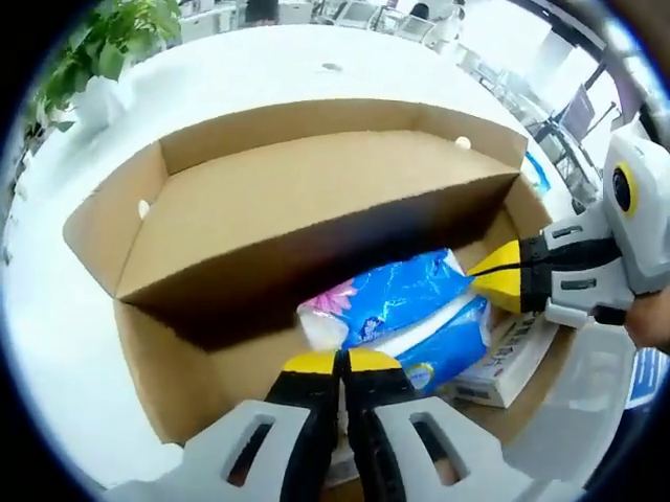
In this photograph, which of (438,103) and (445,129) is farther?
(438,103)

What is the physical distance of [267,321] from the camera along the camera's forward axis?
0.14 m

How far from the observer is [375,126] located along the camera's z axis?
0.22 m

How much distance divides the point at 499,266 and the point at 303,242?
131 millimetres

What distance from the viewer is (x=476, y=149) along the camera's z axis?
18.6cm

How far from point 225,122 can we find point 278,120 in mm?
51

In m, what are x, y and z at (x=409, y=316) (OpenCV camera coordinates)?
(0.040, 0.041, 0.126)

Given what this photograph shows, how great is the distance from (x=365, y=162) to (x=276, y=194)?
0.213ft

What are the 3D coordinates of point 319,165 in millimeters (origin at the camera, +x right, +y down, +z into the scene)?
(-15, -53, 133)

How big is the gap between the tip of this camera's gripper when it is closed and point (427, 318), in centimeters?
5.6

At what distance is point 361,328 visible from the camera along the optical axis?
0.12 m

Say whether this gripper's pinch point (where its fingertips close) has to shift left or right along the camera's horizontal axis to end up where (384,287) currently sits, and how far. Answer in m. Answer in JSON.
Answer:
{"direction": "right", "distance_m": 0.029}

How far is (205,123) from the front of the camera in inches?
5.69

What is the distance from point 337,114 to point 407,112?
0.315 ft

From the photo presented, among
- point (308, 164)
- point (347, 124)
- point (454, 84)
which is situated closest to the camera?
point (308, 164)

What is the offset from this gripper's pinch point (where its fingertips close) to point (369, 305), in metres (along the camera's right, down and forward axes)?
(0.018, -0.017, 0.004)

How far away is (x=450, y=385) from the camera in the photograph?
136 millimetres

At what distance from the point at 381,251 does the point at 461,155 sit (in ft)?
0.38

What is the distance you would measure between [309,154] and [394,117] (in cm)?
14.2

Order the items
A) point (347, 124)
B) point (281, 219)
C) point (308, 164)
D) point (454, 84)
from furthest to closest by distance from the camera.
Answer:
point (454, 84)
point (347, 124)
point (308, 164)
point (281, 219)

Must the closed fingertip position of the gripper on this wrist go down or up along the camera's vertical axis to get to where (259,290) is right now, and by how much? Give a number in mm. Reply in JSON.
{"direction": "up", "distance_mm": 28}

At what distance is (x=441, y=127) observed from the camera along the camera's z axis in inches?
8.54

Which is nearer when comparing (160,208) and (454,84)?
(160,208)

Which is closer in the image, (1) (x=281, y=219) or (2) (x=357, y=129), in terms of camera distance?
(1) (x=281, y=219)

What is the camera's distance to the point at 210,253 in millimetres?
71

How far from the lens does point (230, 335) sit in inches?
5.30

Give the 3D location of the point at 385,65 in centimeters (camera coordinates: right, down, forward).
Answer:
(10.1, -43.9, 38.6)
